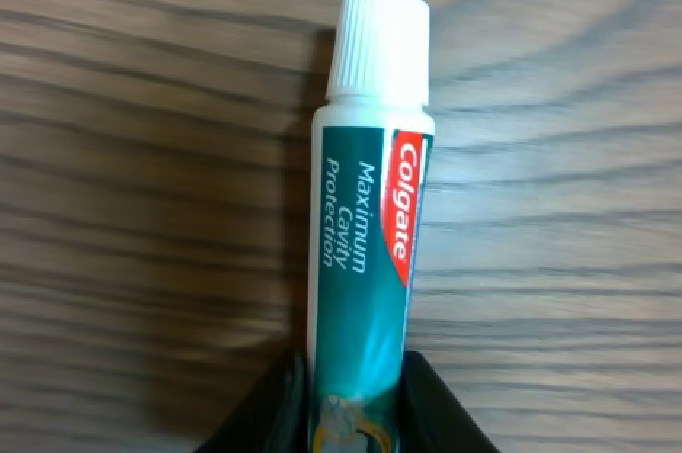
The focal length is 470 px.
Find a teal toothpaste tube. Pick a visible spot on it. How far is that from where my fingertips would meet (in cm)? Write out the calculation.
Where the fingertips would meet: at (348, 368), depth ≈ 9.5 cm
Teal toothpaste tube: at (372, 127), depth ≈ 7.6 cm
Ahead = object depth − fingertip depth = 7.6 − 9.5 = -1.9 cm
Right of the fingertips ≈ 0.4 cm
Down from the fingertips ≈ -4.6 cm
Distance = √(ahead² + right² + down²) = √((-1.9)² + 0.4² + (-4.6)²) = 5.0 cm
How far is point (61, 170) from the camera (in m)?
0.09
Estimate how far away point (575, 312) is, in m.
0.10
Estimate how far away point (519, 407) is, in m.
0.10
